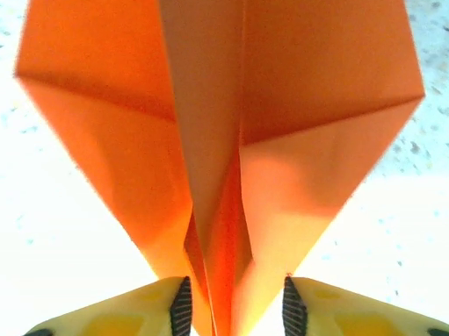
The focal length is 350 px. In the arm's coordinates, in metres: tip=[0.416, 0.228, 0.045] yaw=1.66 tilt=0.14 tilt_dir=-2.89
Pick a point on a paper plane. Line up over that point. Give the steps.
Paper plane: pixel (301, 82)
Spot straight below the gripper: (238, 265)
Offset right in the picture ≈ 0.018 m
Offset up in the picture ≈ 0.054 m
Picture right, in the arm's axes = (cos(yaw), sin(yaw)) = (cos(1.66), sin(1.66)) = (-0.089, 0.996)
Picture up, in the arm's axes = (-sin(yaw), cos(yaw)) = (-0.996, -0.089)
Move = offset right × picture right + offset up × picture up = 0.018 × (-0.089, 0.996) + 0.054 × (-0.996, -0.089) = (-0.055, 0.013) m
Target = tip + move = (0.416, 0.228) + (-0.055, 0.013) = (0.361, 0.241) m
Distance to move = √((-0.055)² + 0.013²) = 0.057 m
Lined up already (within 0.02 m)? 0.057 ≥ 0.02, so no
